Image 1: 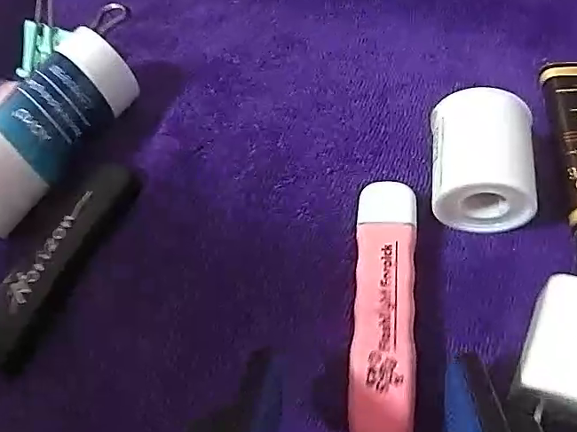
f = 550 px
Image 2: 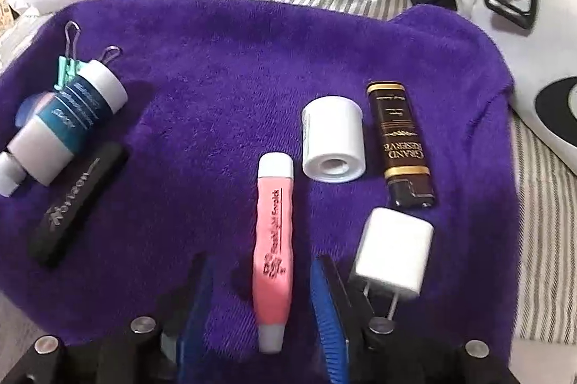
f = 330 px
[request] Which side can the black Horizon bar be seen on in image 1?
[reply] left
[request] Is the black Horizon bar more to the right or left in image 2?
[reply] left
